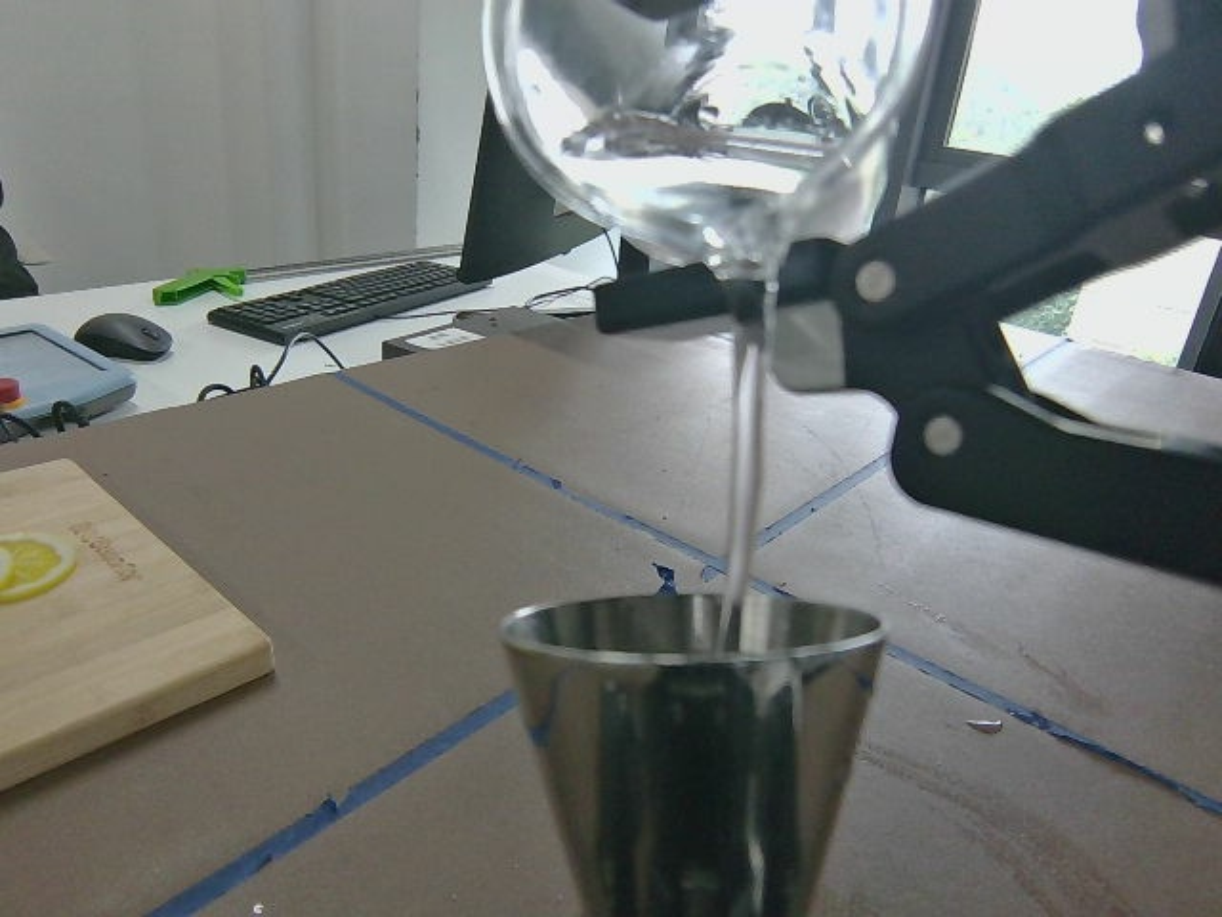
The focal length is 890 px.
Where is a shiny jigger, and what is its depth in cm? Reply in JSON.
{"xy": [697, 763], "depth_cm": 10.9}
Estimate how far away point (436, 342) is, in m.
0.960
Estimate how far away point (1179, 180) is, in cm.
9.0
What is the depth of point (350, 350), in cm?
110.6
